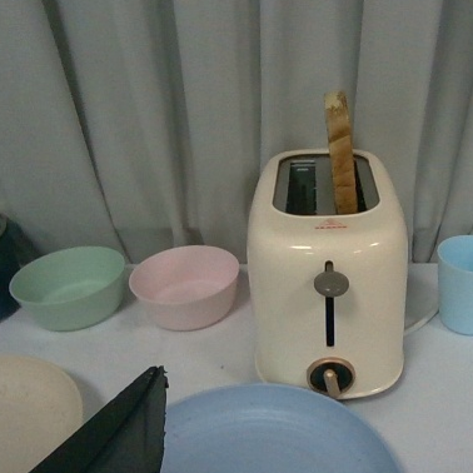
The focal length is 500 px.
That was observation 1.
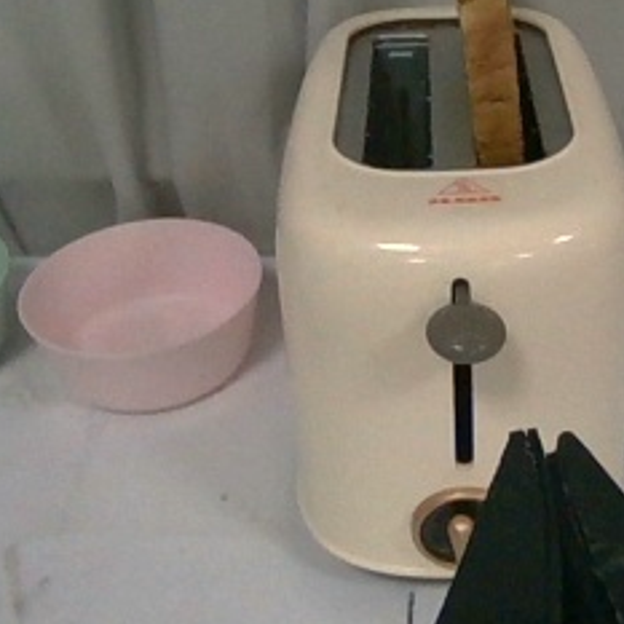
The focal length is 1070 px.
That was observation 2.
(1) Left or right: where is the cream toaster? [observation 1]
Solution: Right.
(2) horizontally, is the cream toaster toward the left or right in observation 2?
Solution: Right.
